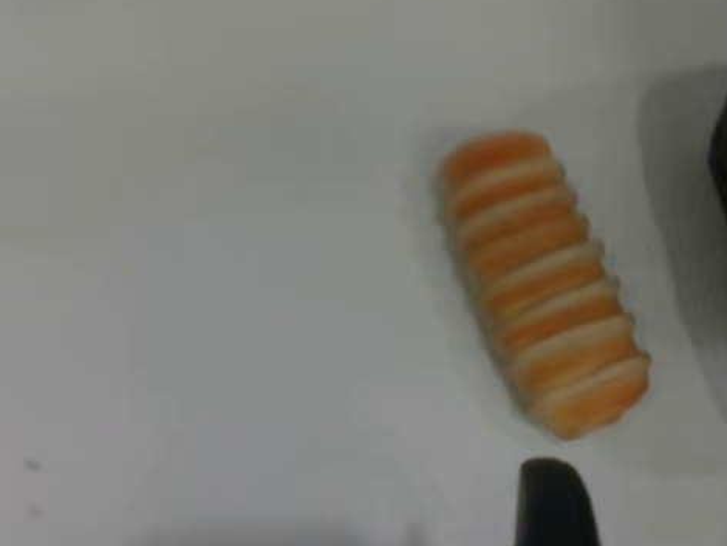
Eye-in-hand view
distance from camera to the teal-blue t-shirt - Not visible.
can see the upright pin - 0.
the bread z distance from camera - 42.4 cm.
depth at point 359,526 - 42.3 cm.
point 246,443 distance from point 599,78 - 26.4 cm.
